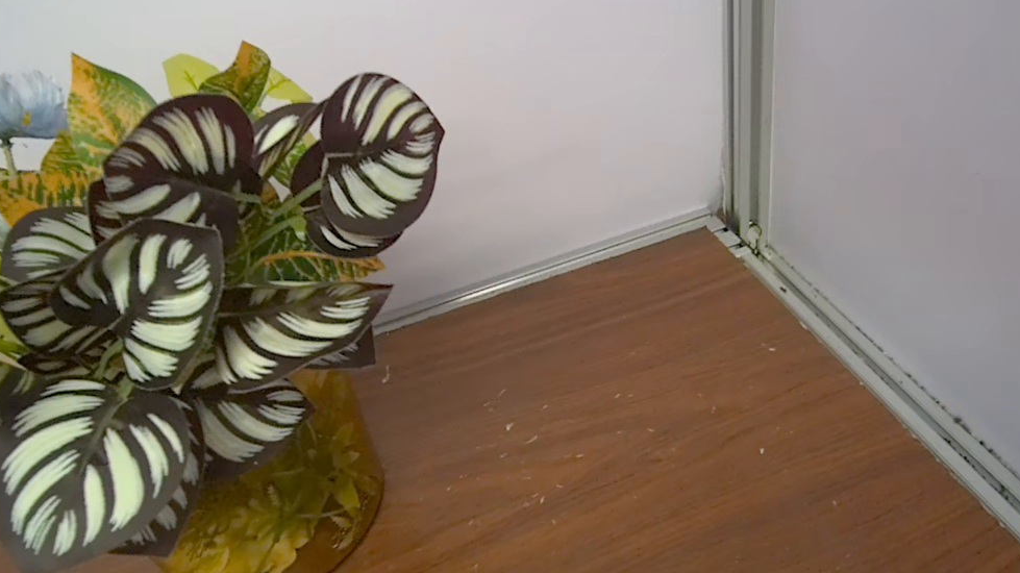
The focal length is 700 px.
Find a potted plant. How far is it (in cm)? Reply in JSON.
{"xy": [82, 335], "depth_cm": 23.5}
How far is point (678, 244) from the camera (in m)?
0.63
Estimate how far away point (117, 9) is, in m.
0.46
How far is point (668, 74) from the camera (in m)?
0.58
